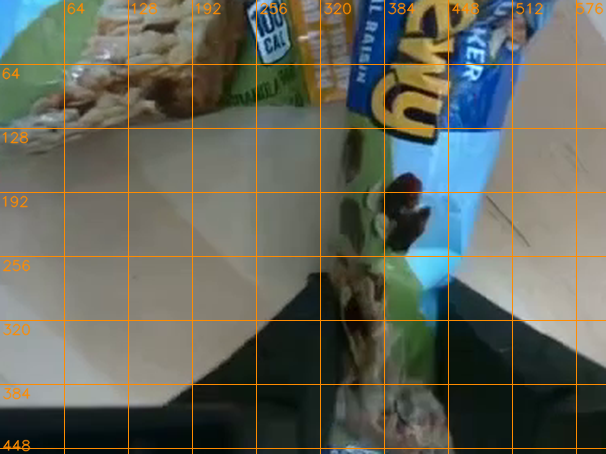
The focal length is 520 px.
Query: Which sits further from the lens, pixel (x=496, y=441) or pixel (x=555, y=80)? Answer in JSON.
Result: {"answer": "pixel (x=555, y=80)"}
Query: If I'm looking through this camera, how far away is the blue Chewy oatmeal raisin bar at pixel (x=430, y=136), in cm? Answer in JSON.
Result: {"answer_cm": 7.7}
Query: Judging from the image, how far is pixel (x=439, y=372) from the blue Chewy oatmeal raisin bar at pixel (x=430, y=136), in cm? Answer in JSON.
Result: {"answer_cm": 4.4}
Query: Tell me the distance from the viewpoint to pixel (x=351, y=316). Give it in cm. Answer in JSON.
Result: {"answer_cm": 9.3}
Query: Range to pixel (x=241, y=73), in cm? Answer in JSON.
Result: {"answer_cm": 9.0}
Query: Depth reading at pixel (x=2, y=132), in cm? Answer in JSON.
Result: {"answer_cm": 8.8}
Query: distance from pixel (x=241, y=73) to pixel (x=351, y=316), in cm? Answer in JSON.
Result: {"answer_cm": 4.6}
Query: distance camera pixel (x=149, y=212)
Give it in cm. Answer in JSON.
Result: {"answer_cm": 11.4}
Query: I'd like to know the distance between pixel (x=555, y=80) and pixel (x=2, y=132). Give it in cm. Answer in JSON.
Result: {"answer_cm": 9.9}
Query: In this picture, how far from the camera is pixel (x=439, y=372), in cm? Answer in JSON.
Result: {"answer_cm": 9.4}
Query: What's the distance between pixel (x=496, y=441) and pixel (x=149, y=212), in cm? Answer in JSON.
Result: {"answer_cm": 8.0}
